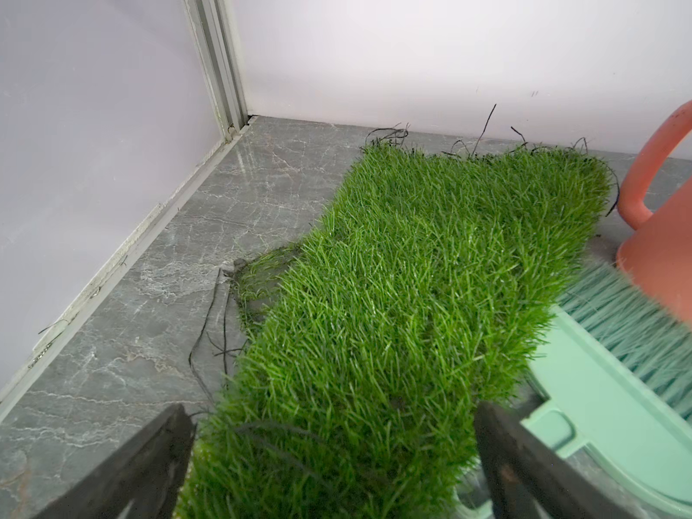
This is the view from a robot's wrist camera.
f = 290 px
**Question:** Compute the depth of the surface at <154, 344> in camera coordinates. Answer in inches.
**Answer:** 7.6 inches

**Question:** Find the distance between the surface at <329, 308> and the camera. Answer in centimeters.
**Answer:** 15.4 centimeters

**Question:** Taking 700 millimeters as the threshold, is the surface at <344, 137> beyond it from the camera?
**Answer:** No

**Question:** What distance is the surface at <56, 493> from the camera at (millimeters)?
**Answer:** 142 millimeters

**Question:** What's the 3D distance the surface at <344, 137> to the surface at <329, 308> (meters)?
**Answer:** 0.270 meters

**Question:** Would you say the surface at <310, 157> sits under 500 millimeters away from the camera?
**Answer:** Yes

